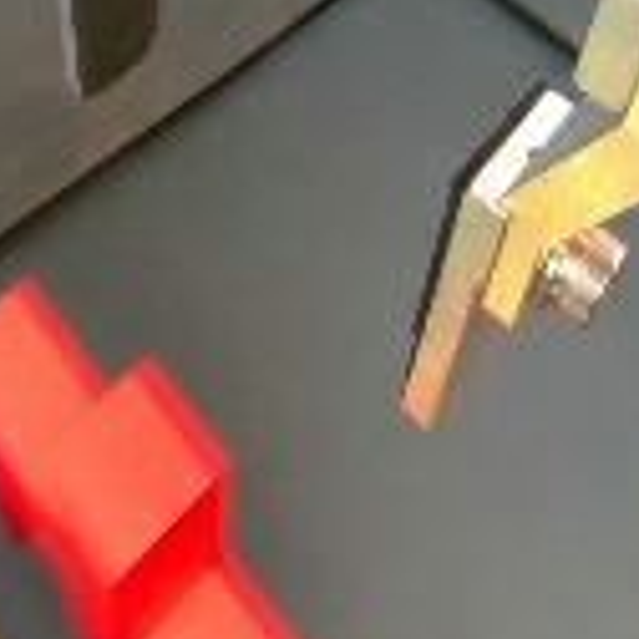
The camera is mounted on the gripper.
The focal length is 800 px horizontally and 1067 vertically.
the spot at pixel <190, 195> z distance from camera: 354 millimetres.
the spot at pixel <286, 545> to the spot at pixel <190, 195> straight line: 134 millimetres.
d(the spot at pixel <322, 134>, the spot at pixel <301, 154>): 15 millimetres.
